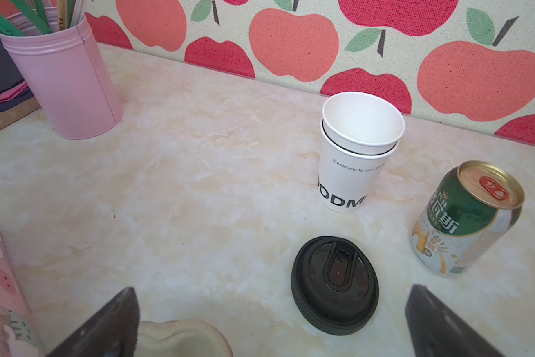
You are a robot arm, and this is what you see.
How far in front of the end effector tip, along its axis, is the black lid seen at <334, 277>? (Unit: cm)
12.8 centimetres
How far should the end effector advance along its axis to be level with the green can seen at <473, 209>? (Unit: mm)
130 millimetres
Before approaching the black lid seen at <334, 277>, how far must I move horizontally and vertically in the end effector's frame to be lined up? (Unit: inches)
2.6 inches to the right / 5.9 inches down
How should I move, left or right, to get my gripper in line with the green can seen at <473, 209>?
right
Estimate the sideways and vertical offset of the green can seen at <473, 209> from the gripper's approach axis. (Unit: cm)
18.2 centimetres to the right / 7.2 centimetres down
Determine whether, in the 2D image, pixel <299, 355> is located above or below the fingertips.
below
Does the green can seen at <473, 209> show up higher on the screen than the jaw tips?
yes
